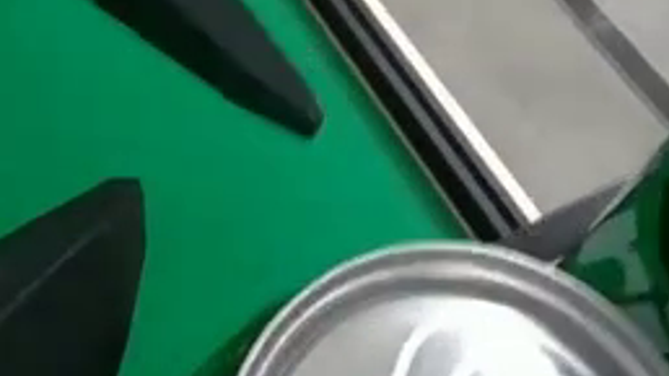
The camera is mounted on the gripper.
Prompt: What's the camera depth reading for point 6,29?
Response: 437 mm

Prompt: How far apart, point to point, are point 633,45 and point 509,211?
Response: 1462 mm

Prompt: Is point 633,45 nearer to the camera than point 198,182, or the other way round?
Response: Point 198,182

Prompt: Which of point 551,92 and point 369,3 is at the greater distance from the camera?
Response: Point 551,92

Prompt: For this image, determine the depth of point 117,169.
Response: 407 mm

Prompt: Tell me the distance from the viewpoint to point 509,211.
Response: 425 mm

